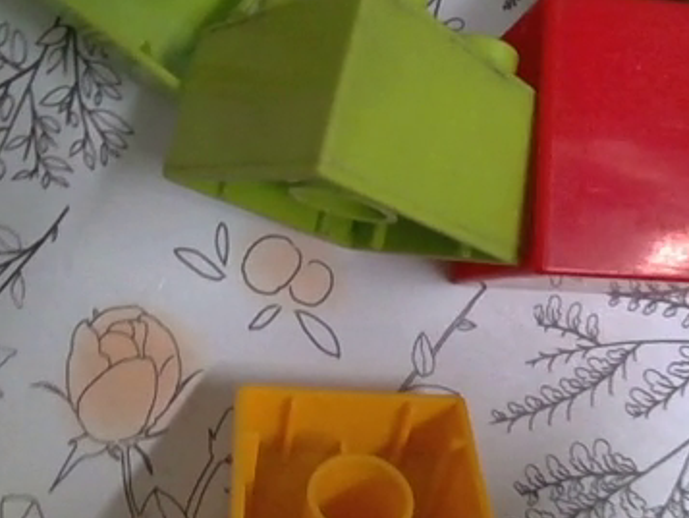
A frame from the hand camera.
Please tell me the depth of the spot at pixel (68, 437) as seen from the camera. Give it in cm. Digits only.
Answer:
10.3
How far away does the spot at pixel (280, 24) sit from the point where this was shot (cm)? Digits only.
Answer:
8.0
what is distance of the spot at pixel (641, 445) to the camera
Give it in cm. Digits only.
Answer:
11.6
The spot at pixel (280, 24) to the spot at pixel (219, 64), how far (cm)? Digits only.
Answer:
1.2
Estimate the distance that separates the spot at pixel (334, 279) and the spot at pixel (68, 437). Give it in cm. Digits only.
Answer:
4.4
what is distance between the spot at pixel (193, 207) and the spot at pixel (641, 445)
Give it in cm. Digits only.
Answer:
7.7
Depth to the spot at pixel (334, 279), please. Give it in cm. Digits only.
Answer:
11.0
